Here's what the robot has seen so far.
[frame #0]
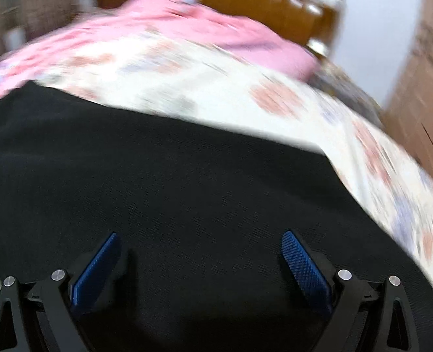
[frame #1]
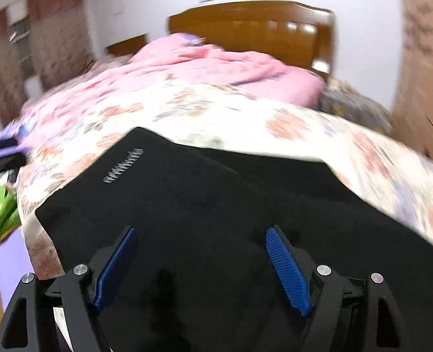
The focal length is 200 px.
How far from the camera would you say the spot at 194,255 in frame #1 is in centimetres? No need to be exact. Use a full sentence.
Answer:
The image puts the spot at 194,255 in frame #1 at a depth of 15 centimeters.
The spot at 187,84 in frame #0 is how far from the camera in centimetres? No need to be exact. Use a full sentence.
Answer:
Looking through the camera, the spot at 187,84 in frame #0 is about 28 centimeters away.
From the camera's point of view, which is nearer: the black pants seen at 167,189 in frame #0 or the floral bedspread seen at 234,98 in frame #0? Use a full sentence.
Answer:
Depth-wise, of the black pants seen at 167,189 in frame #0 and the floral bedspread seen at 234,98 in frame #0, the nearer is the black pants.
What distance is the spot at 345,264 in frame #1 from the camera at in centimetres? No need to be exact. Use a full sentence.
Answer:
The spot at 345,264 in frame #1 is at a depth of 14 centimeters.
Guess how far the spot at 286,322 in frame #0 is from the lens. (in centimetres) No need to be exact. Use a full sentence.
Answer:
The distance between the lens and the spot at 286,322 in frame #0 is 8 centimeters.
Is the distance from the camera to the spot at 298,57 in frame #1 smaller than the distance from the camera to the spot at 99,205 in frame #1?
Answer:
no
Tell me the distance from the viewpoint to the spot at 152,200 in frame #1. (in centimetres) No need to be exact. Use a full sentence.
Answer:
The spot at 152,200 in frame #1 is at a depth of 19 centimeters.
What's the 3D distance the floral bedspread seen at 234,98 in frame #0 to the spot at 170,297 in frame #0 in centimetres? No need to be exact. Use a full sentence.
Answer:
In the real scene, the floral bedspread seen at 234,98 in frame #0 and the spot at 170,297 in frame #0 are separated by 25 centimeters, point to point.
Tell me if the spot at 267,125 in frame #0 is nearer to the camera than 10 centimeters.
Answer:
no
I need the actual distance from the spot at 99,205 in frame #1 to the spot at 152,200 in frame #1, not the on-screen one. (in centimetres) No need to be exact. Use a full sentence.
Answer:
Measured in 3D, the distance from the spot at 99,205 in frame #1 to the spot at 152,200 in frame #1 is 6 centimeters.
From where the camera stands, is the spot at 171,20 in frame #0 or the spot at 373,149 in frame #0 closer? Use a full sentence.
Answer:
Weighing the spot at 171,20 in frame #0 against the spot at 373,149 in frame #0 for camera distance, the nearer is the spot at 373,149 in frame #0.
